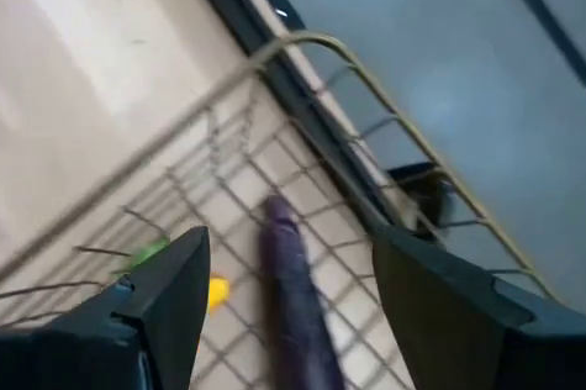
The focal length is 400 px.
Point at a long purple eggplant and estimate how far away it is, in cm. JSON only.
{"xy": [307, 375], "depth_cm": 22.9}
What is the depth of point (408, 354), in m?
0.086
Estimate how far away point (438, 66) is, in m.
1.229
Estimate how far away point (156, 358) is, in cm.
6.5
